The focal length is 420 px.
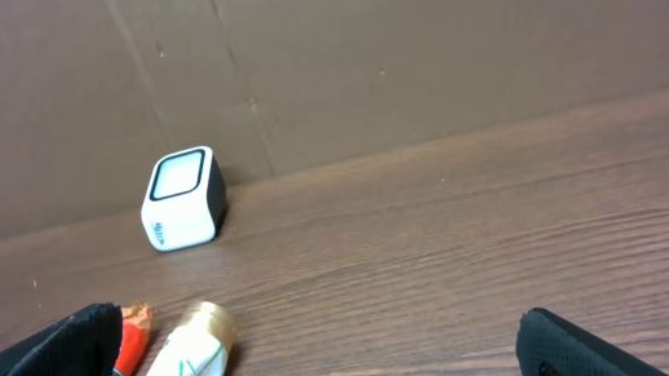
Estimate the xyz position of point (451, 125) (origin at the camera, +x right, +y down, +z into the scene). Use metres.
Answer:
(0.171, -0.091, 0.618)

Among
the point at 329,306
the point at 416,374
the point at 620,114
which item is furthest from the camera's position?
the point at 620,114

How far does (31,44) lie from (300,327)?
576 millimetres

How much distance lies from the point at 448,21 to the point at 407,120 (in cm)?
14.5

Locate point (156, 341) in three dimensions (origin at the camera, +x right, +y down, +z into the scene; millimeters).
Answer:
(-166, 144, 389)

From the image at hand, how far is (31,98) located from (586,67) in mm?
818

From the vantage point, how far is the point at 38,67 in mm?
603

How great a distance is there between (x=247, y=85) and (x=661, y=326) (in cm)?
52.5

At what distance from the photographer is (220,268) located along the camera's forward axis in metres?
0.471

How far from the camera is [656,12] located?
53.8cm

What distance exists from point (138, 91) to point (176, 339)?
0.435 metres

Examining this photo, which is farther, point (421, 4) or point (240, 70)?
point (240, 70)

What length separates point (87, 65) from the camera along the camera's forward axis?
23.53 inches

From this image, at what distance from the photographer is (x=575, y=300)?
311 millimetres

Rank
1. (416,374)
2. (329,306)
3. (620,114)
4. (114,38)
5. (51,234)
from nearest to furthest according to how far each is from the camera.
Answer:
(416,374)
(329,306)
(620,114)
(114,38)
(51,234)

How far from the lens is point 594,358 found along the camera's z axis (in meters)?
0.072

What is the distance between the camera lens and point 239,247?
0.500m

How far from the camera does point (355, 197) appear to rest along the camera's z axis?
0.532 metres

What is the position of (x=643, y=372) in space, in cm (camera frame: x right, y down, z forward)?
(4.7, 2.8, 6.7)

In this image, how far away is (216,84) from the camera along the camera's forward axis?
1.979ft

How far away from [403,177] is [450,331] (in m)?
0.257

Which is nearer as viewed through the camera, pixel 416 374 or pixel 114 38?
pixel 416 374

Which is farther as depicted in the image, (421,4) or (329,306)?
(421,4)
